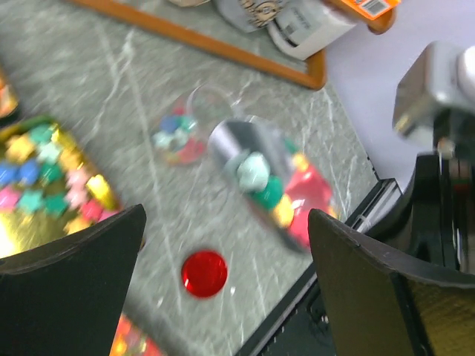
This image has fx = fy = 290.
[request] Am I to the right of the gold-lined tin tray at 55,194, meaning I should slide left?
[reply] Yes.
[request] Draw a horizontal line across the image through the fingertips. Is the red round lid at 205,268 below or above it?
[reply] Below.
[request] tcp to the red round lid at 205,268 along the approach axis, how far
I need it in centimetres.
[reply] About 7.6 centimetres.
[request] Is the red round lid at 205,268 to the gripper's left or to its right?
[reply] Left.
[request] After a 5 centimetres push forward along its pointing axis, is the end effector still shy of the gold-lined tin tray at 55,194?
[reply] Yes.
